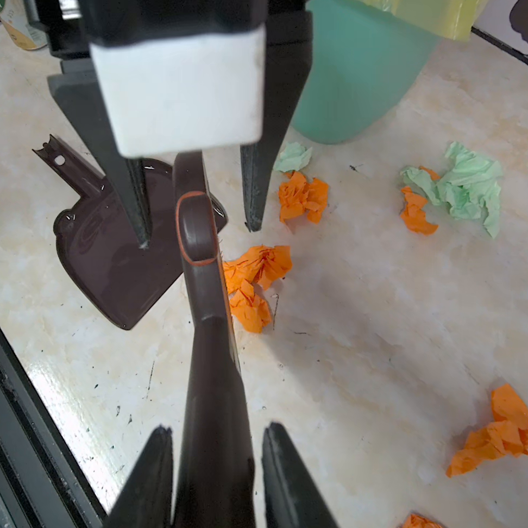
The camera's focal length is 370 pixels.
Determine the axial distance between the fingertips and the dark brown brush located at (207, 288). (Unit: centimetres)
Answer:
7
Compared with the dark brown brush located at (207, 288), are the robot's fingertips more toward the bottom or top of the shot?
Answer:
bottom
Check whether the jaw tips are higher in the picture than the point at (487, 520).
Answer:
yes
